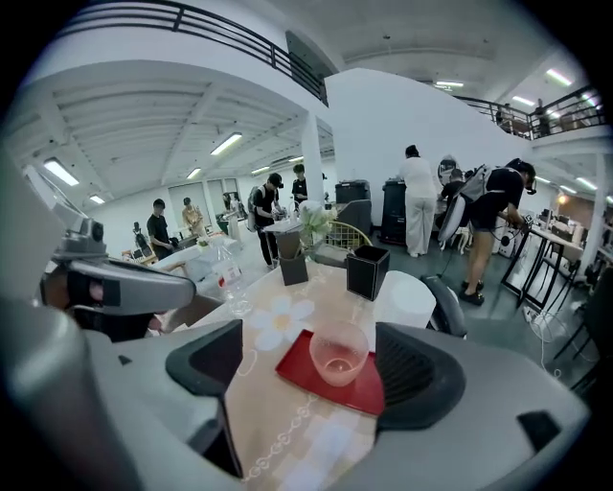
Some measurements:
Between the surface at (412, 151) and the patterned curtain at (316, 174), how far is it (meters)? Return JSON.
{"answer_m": null}
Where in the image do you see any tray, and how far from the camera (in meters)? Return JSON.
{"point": [305, 369], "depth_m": 0.21}
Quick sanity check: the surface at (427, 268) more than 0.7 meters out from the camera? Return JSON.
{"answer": true}
